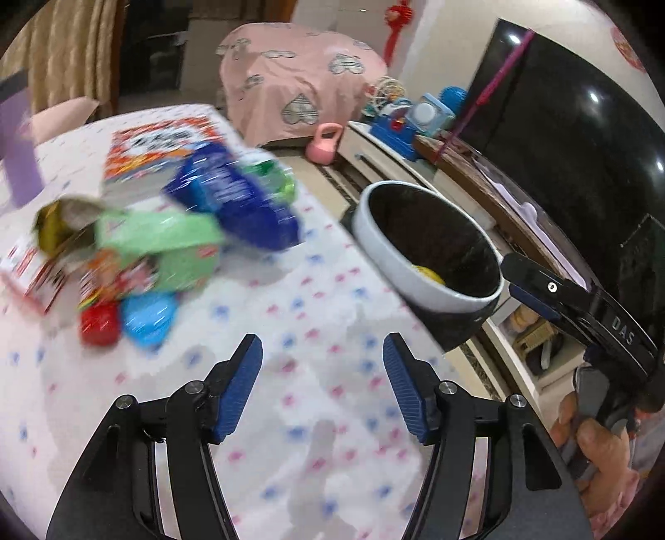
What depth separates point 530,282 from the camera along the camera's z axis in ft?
0.39

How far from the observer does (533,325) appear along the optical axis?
0.68 metres

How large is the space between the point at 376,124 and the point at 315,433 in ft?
4.27

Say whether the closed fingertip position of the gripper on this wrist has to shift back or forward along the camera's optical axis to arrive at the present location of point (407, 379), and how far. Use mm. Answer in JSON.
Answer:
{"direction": "back", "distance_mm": 48}

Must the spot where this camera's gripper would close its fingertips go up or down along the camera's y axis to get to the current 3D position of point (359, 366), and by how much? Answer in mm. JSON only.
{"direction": "down", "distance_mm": 34}

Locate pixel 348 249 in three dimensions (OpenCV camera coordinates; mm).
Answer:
(27, -22, 243)

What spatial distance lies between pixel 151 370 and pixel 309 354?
11.0cm

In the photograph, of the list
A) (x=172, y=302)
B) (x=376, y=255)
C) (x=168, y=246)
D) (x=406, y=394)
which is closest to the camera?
(x=406, y=394)

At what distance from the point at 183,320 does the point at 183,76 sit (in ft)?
11.50

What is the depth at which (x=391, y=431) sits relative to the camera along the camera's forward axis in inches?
5.71

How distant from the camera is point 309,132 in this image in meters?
1.27

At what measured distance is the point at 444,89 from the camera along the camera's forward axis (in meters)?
0.91

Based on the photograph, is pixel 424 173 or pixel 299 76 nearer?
pixel 424 173

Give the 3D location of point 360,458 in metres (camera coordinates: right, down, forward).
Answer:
(0.026, 0.119, 0.129)

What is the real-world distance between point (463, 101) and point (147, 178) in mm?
1184

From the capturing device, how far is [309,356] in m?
0.17

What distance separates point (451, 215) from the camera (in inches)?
13.23

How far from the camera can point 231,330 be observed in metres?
0.17

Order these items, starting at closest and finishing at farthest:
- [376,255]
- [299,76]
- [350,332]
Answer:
[350,332]
[376,255]
[299,76]

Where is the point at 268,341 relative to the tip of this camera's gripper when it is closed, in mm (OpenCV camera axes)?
(-36, 13, 40)

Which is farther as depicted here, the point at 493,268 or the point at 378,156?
the point at 378,156

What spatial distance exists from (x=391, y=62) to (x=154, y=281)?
1.69 meters

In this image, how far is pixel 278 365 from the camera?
0.16 meters

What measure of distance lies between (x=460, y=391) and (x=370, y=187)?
26.3 centimetres

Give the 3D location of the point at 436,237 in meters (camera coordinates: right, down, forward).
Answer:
(0.177, -0.052, 0.361)

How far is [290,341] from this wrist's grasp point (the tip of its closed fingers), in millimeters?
50

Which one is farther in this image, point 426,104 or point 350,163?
point 350,163
